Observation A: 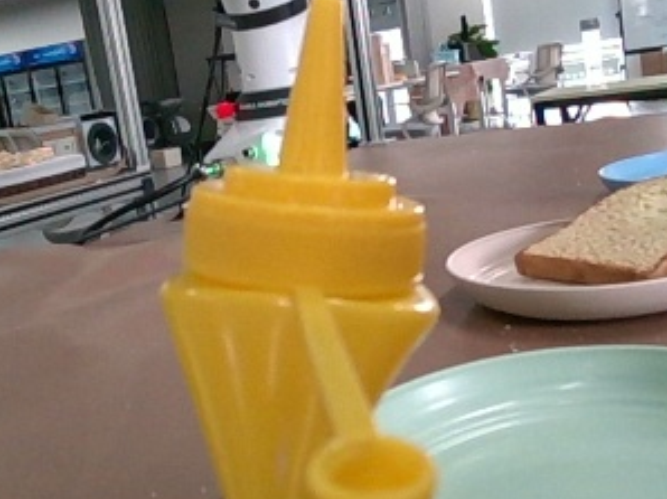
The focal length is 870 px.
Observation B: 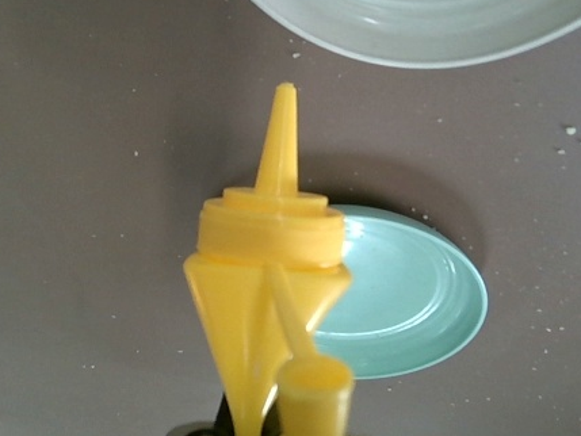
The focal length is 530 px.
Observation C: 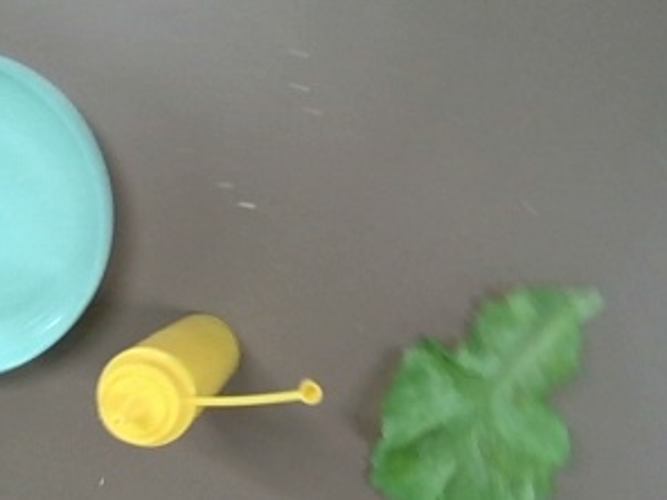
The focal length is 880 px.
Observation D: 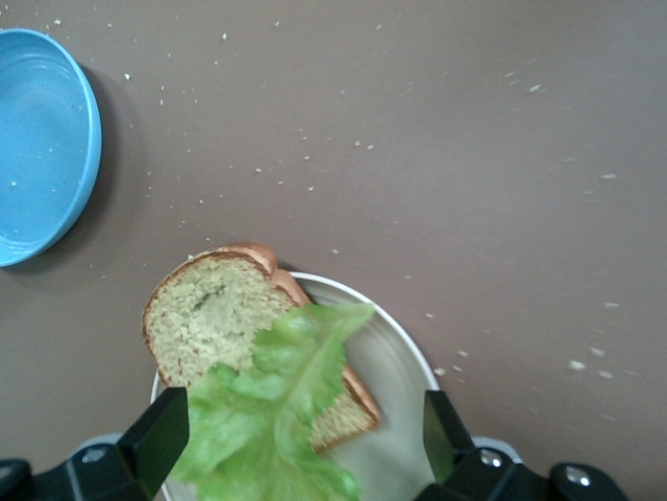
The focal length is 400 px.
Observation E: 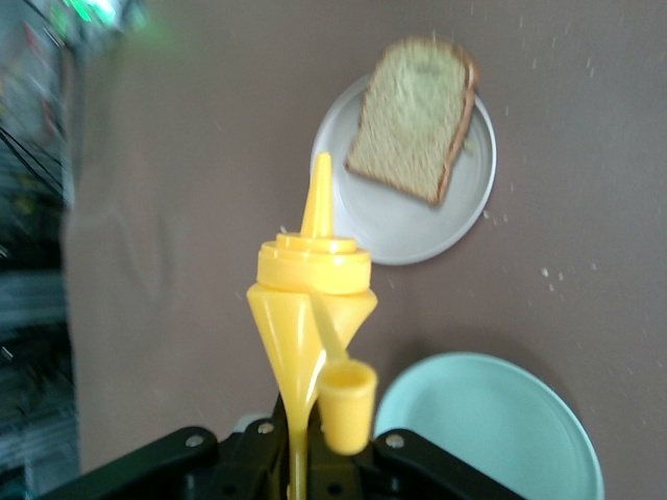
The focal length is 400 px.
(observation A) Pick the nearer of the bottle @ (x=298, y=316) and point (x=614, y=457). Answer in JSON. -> {"value": "bottle @ (x=298, y=316)"}
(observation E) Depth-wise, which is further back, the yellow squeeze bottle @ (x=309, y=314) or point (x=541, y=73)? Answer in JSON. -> {"value": "point (x=541, y=73)"}
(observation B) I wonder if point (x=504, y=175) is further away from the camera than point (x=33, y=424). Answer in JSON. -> {"value": false}
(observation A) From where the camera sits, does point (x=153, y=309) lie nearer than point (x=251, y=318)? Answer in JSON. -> {"value": false}
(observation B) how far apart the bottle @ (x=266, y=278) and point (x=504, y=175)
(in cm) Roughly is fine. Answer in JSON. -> {"value_cm": 20}
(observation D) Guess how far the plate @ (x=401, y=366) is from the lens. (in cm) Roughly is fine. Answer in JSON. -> {"value_cm": 23}
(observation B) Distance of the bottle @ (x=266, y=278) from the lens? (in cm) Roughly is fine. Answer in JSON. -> {"value_cm": 14}
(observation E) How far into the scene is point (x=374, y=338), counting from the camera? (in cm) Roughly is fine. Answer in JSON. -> {"value_cm": 44}
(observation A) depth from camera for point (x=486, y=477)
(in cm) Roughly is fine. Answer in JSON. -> {"value_cm": 33}
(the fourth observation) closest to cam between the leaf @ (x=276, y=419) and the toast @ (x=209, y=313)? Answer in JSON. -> {"value": "leaf"}
